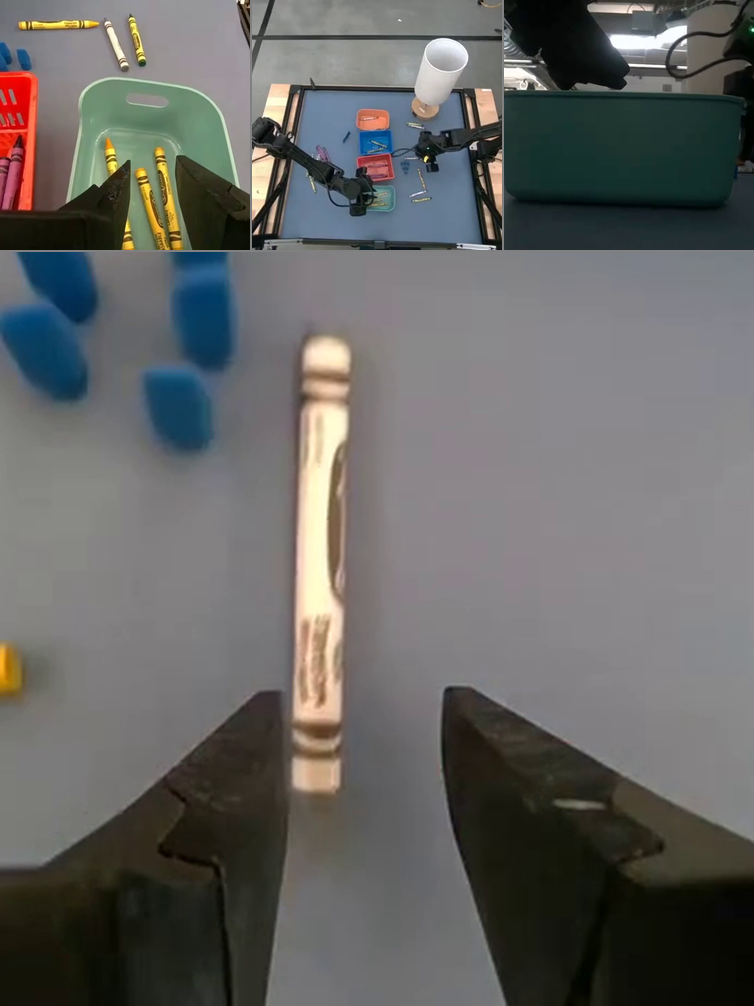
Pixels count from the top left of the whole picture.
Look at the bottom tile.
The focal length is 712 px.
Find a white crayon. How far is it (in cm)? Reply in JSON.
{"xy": [321, 549], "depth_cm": 12.0}
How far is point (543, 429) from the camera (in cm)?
13.1
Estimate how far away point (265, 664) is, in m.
0.124
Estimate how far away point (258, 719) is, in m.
0.093
